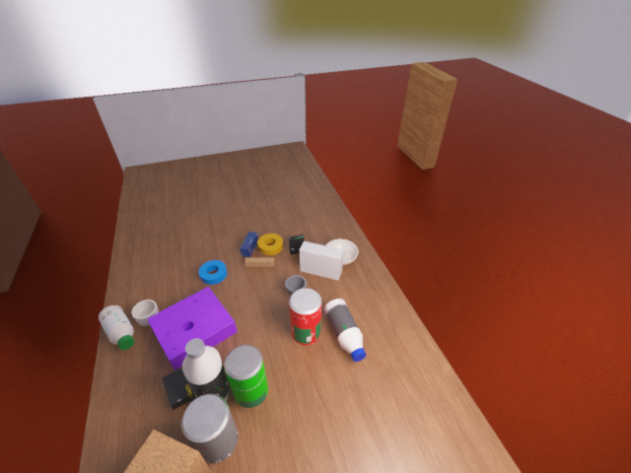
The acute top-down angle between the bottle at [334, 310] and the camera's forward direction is 20°.
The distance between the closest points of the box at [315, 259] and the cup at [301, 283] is 4.8 centimeters.
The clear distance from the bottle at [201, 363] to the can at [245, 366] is 0.9 centimeters.
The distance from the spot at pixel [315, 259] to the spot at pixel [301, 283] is 7.0 centimeters.
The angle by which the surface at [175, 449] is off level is 0°.
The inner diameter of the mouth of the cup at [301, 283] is 4.3 centimeters.
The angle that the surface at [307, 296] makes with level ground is 0°.
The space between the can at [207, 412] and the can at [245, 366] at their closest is 3.0 centimeters.
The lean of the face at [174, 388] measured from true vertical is 90°.
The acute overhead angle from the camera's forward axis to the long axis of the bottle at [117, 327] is 42°.
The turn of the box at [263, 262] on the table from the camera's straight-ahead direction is 90°.
